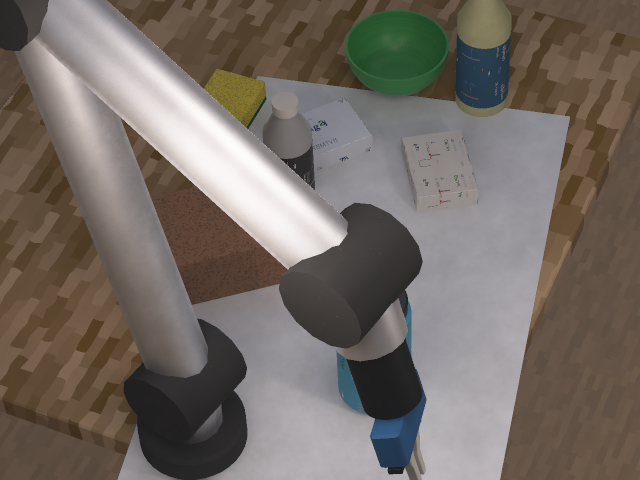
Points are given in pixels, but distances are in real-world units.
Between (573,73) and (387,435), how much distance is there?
811 mm

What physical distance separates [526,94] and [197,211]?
18.39 inches

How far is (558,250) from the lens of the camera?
2.218 metres

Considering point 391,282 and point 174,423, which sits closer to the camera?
point 391,282

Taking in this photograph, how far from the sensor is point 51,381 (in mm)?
2122

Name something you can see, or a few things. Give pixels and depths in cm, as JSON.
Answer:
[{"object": "box", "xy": [337, 133], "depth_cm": 231.5}]

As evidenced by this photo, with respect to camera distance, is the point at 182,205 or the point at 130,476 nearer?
the point at 130,476

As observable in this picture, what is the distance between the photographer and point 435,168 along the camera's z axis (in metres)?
2.271

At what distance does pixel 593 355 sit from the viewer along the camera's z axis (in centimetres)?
316.9

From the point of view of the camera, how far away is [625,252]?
10.864ft

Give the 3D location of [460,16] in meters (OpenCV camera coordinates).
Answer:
(0.165, -0.262, 2.275)

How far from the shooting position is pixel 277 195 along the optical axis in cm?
165.6

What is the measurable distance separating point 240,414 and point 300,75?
1.806 feet

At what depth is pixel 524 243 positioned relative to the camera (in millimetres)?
2225

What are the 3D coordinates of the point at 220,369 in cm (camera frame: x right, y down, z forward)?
(-10.1, 13.1, 196.3)

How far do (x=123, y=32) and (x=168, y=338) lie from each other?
374mm

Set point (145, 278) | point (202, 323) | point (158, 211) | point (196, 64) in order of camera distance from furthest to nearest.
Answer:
point (196, 64)
point (158, 211)
point (202, 323)
point (145, 278)

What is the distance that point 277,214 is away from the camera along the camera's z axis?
165.6 cm
